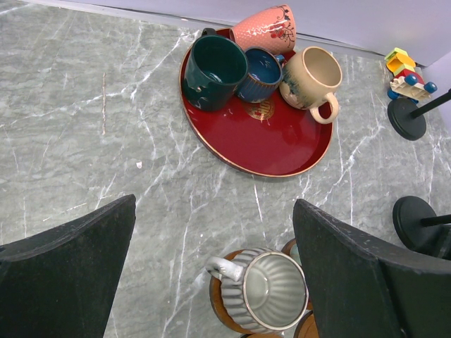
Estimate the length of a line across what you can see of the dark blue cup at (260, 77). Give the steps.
Physical span ≈ 8.9 cm
Endpoints: (256, 102), (266, 50)
Span in the image = √((266 − 256)² + (102 − 50)²) = 53 px
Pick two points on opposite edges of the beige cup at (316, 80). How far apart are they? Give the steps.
Physical span ≈ 10.8 cm
Endpoints: (299, 109), (332, 56)
Span in the image = √((332 − 299)² + (109 − 56)²) = 62 px
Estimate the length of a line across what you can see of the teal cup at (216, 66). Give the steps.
Physical span ≈ 11.4 cm
Endpoints: (203, 110), (226, 38)
Span in the image = √((226 − 203)² + (110 − 38)²) = 76 px
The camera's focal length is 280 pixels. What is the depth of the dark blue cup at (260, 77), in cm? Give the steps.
Depth = focal length × physical span / span in the image = 280 × 8.9 / 53 = 47.0 cm
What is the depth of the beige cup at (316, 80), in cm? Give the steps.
Depth = focal length × physical span / span in the image = 280 × 10.8 / 62 = 48.8 cm
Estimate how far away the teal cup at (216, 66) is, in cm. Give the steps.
Depth = focal length × physical span / span in the image = 280 × 11.4 / 76 = 42.0 cm
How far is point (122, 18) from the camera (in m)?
0.47
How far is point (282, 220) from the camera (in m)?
0.45
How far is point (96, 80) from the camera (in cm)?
41.5
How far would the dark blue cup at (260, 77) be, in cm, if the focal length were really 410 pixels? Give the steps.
Depth = focal length × physical span / span in the image = 410 × 8.9 / 53 = 68.8 cm
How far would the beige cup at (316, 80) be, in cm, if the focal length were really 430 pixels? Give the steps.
Depth = focal length × physical span / span in the image = 430 × 10.8 / 62 = 74.9 cm
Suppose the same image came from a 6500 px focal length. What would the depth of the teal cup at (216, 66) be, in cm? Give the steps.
Depth = focal length × physical span / span in the image = 6500 × 11.4 / 76 = 975.0 cm
